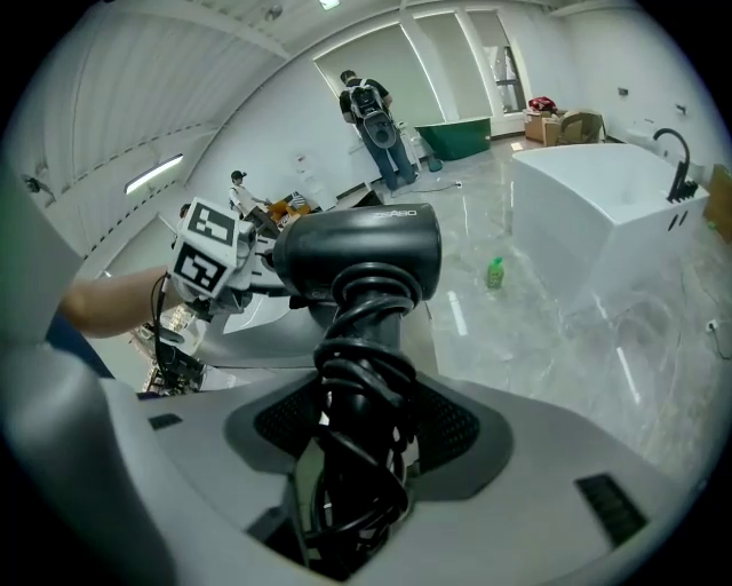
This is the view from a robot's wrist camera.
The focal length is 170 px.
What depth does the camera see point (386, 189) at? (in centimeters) It's about 261.1 cm away.
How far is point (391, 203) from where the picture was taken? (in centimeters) Looks like 220.9 cm.
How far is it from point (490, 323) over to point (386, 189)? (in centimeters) About 260.1 cm.
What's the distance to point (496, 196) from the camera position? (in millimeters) The depth is 1352 mm.
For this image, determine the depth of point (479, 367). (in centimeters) Depth: 71.1 cm.
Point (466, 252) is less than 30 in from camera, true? No.
